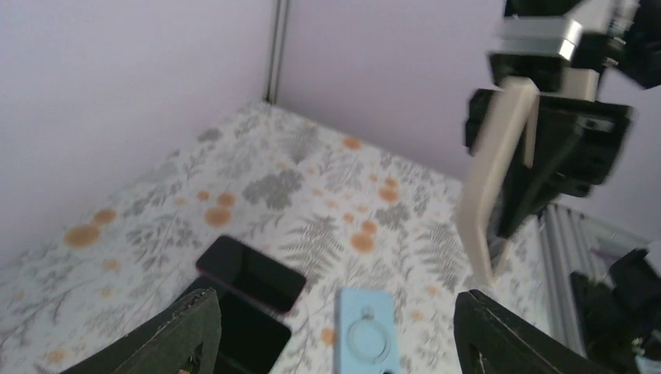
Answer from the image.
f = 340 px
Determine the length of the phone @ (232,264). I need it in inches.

I'd guess 5.6 in.

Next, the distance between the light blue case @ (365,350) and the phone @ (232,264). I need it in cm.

Close to 21.1 cm.

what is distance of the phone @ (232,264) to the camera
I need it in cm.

Close to 47.1 cm.

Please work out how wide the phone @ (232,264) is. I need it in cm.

6.6 cm or so.

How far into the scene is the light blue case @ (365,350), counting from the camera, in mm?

That's 421 mm.

